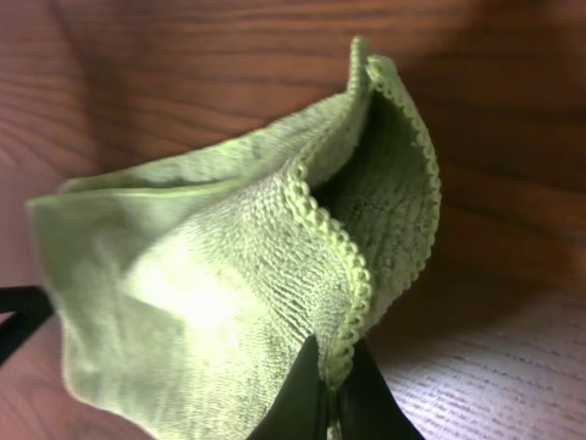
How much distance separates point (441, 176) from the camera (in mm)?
131

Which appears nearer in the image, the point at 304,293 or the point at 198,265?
the point at 304,293

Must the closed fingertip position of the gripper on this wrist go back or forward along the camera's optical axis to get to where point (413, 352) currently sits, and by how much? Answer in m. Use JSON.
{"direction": "forward", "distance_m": 0.051}

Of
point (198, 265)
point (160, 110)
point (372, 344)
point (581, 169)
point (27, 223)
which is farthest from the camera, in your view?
point (27, 223)

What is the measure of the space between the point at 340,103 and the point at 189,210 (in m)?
0.098

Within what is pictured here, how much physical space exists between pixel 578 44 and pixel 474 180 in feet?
0.153

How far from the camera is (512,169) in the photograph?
0.117 metres

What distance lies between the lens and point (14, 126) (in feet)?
1.094

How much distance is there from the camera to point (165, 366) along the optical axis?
23.3cm

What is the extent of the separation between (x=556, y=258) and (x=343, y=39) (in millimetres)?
105

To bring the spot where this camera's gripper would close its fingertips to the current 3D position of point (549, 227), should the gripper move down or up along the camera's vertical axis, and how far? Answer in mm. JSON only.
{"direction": "up", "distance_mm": 32}

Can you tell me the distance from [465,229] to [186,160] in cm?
13.9

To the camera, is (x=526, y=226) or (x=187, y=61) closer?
(x=526, y=226)

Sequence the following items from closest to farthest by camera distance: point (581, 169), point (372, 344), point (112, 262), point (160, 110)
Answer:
point (581, 169) → point (372, 344) → point (160, 110) → point (112, 262)

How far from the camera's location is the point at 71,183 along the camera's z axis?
0.908 feet

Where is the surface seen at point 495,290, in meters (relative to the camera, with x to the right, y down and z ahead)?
(0.067, 0.023, 0.125)

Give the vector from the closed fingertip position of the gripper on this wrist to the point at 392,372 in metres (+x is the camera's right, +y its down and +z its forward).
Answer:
(0.031, 0.025, 0.057)

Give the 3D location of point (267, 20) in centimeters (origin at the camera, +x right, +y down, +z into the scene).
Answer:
(-1.0, -8.3, 16.6)

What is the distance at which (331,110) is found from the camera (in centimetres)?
14.9

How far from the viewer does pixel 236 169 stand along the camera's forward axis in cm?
18.4

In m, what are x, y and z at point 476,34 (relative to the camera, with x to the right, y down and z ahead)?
(0.057, -0.058, 0.118)

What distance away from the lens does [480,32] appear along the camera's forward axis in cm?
11.7

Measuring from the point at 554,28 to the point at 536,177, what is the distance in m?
0.042

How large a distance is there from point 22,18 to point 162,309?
0.784 ft

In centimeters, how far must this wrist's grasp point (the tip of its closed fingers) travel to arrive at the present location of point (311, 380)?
2.6

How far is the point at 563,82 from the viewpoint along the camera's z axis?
10.5 centimetres

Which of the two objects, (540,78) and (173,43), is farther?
(173,43)
